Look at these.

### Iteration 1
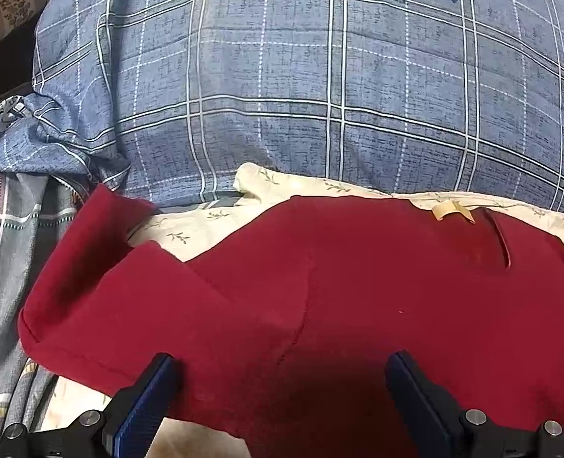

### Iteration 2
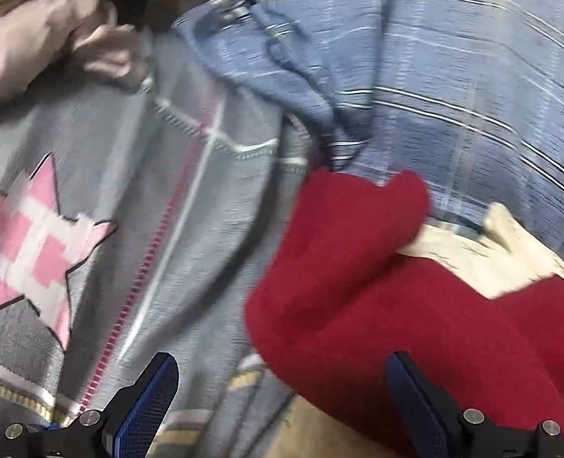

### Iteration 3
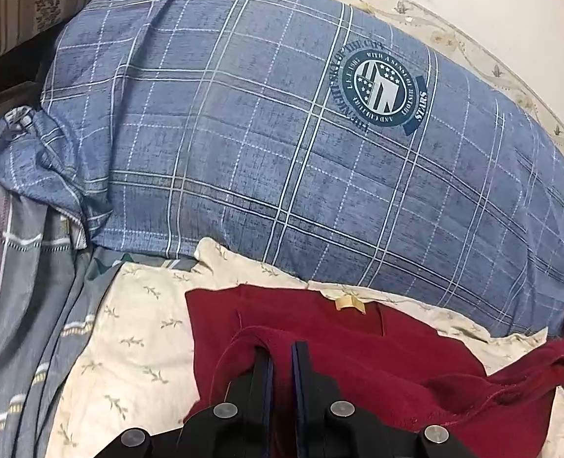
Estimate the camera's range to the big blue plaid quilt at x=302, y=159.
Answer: 39.5 centimeters
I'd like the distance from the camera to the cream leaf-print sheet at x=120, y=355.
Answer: 23.2 centimeters
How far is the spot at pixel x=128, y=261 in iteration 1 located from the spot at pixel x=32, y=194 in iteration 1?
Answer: 17.9 centimeters
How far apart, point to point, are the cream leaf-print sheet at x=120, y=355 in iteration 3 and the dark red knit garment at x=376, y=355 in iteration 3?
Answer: 27.8 centimeters
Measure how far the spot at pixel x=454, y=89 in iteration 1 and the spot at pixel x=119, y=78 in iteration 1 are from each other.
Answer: 38.3 centimeters
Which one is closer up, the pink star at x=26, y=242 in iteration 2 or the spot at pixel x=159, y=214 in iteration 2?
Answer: the pink star at x=26, y=242 in iteration 2
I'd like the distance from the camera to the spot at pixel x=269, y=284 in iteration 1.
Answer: 16.8 centimeters
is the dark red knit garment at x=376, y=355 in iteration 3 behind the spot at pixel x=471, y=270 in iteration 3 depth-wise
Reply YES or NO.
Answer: NO
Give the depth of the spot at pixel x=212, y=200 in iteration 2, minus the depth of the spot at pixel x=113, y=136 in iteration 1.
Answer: -10.0 centimeters
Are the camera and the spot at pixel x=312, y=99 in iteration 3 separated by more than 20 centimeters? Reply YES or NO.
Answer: YES
